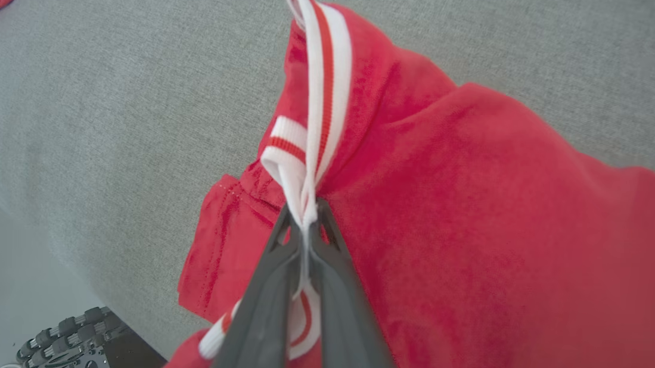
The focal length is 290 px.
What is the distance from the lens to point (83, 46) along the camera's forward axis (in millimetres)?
233

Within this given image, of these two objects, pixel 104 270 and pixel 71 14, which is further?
pixel 71 14

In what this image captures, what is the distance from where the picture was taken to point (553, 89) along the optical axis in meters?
0.14

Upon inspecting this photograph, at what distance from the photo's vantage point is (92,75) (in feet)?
0.73

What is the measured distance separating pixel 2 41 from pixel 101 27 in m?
0.16

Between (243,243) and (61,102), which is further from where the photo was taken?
(61,102)

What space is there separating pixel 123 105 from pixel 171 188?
0.260 feet

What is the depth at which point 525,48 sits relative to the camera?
150 mm

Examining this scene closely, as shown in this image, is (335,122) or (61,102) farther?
(61,102)

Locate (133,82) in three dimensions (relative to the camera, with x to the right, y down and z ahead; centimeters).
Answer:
(-14.0, -7.4, 20.8)

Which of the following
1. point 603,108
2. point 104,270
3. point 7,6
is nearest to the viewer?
point 603,108

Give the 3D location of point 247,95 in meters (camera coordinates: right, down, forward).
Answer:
(-0.050, -0.054, 0.181)

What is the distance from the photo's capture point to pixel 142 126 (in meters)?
0.20

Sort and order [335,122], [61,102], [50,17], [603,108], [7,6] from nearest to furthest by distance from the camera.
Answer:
[335,122]
[603,108]
[61,102]
[50,17]
[7,6]

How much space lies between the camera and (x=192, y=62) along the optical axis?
197mm

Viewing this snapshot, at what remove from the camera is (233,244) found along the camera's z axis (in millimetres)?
162

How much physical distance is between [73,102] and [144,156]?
0.10 m

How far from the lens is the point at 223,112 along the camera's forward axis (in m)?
0.18

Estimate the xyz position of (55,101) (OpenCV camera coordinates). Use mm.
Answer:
(-229, -70, 234)

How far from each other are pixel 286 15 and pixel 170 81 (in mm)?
90

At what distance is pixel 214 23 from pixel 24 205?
236mm

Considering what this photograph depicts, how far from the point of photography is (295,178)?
0.10 m

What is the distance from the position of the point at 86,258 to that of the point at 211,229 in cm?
12.5
